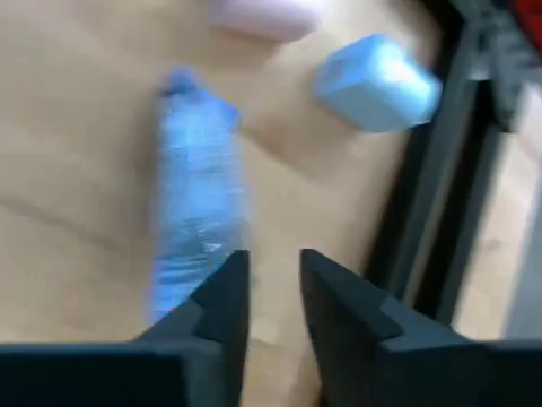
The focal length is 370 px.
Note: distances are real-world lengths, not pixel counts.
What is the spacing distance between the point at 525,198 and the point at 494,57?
0.483 ft

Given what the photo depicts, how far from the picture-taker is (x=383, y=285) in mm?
209

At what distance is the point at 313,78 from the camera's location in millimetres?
194

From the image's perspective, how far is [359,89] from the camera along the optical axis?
0.176m

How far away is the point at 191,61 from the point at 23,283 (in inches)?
4.34

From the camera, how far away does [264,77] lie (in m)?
0.177

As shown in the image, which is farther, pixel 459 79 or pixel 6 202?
pixel 459 79

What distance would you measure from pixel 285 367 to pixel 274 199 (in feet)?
0.291

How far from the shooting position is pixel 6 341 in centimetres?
12.2

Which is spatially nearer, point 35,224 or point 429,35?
point 35,224

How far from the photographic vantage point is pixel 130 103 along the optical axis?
0.468ft

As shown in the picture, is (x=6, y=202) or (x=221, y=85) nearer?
(x=6, y=202)

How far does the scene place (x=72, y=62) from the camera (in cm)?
13.0

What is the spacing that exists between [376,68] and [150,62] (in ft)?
0.326

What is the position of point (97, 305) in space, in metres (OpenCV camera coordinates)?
(-0.068, 0.040, 0.139)

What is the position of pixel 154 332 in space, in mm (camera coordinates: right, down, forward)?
(-19, 21, 59)

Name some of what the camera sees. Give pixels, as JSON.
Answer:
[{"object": "blue bottle", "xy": [193, 192]}]

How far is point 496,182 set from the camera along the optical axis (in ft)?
0.997
